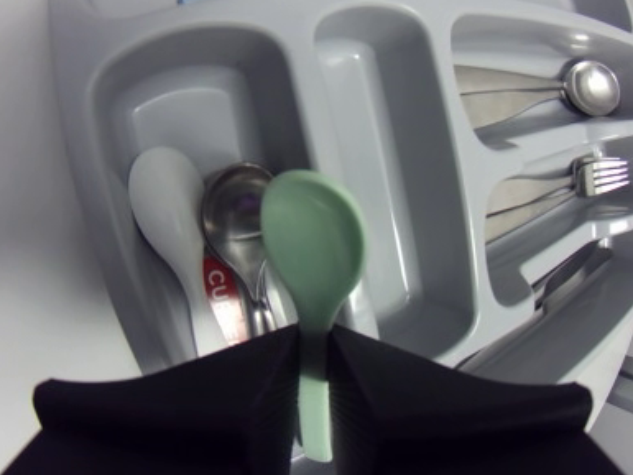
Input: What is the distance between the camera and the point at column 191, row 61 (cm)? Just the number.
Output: 11
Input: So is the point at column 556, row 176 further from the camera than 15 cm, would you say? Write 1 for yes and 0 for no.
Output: 1
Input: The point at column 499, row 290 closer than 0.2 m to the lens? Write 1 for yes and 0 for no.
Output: 1
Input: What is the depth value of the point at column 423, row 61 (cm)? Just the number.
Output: 11
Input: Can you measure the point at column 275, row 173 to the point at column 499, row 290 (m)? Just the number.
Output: 0.11
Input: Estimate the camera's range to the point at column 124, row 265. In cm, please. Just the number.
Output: 10
